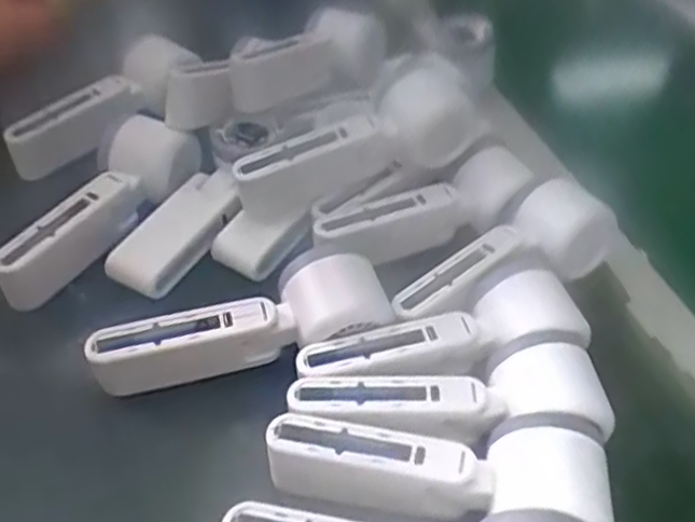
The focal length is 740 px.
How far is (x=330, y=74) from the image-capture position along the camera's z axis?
592mm

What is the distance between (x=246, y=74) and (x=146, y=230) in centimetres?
12.5

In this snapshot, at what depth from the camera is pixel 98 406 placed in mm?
414

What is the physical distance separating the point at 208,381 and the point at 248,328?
0.158 feet

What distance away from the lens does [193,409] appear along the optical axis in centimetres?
43.0

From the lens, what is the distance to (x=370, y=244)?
18.41 inches

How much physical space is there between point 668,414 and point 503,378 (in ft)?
0.354

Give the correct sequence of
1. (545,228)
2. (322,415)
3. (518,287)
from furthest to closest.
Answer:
(545,228) > (518,287) > (322,415)

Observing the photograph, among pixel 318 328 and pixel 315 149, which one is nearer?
pixel 318 328

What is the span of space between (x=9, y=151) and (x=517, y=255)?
35.7 cm

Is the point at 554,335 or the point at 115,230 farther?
the point at 115,230

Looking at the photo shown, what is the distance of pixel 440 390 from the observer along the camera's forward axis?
0.380 m

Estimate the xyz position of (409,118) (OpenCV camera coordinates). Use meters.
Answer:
(0.041, -0.093, 0.476)

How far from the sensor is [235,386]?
43.3 cm

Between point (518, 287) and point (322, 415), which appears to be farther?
point (518, 287)

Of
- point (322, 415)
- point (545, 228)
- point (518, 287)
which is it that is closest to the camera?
point (322, 415)

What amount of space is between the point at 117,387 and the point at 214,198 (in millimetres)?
139

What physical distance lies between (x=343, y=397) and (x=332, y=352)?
2.8 cm

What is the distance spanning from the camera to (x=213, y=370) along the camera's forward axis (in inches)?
16.55

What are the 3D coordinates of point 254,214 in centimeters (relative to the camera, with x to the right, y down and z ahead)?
(-5.9, -3.0, 47.3)

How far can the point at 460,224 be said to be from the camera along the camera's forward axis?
497mm

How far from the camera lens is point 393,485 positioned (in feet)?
1.167

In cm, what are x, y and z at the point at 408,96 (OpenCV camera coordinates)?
(4.0, -10.6, 47.5)
